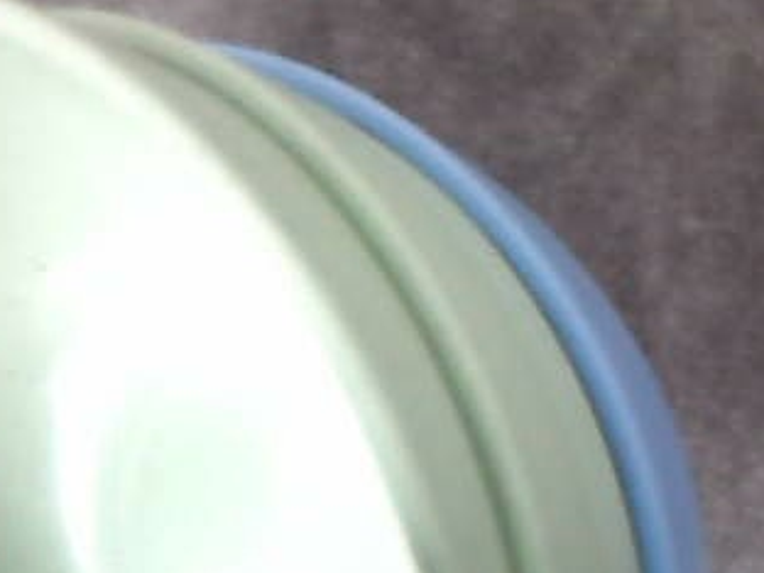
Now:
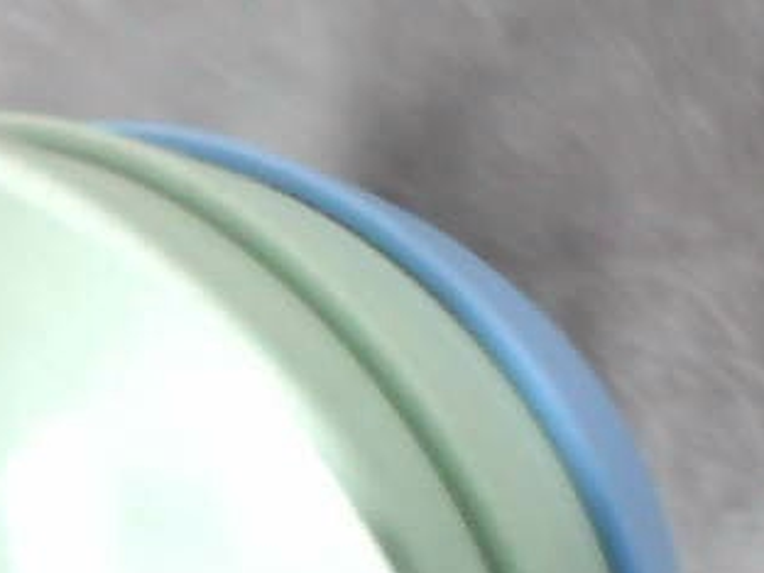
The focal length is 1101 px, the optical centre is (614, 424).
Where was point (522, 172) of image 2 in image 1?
out of view
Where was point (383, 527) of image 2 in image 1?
moved
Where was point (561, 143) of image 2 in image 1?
out of view
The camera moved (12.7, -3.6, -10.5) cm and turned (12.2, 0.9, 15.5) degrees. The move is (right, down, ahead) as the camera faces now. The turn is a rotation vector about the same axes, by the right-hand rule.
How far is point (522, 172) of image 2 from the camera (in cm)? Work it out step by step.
Same point in image 1: out of view, so can't triangulate
Depth by eye ≈ 22.7 cm
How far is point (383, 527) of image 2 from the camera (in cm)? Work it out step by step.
Same point in image 1: it moved, so can't triangulate
Depth by eye ≈ 8.7 cm
